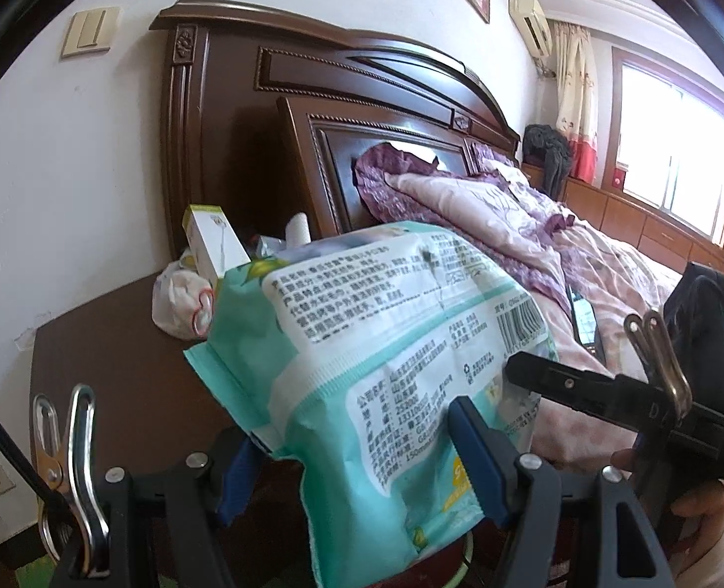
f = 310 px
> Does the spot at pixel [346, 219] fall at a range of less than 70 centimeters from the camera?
yes
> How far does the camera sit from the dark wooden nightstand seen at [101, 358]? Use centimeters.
The camera is 23.9 centimeters from the dark wooden nightstand seen at [101, 358].
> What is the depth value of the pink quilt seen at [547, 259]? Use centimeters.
Depth: 44.4 centimeters.
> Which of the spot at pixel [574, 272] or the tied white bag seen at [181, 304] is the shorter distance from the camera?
The tied white bag seen at [181, 304] is closer to the camera.
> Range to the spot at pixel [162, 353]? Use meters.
Close to 0.263 meters.
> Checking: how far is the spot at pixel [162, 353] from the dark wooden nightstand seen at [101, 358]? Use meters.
They're about 0.086 meters apart.
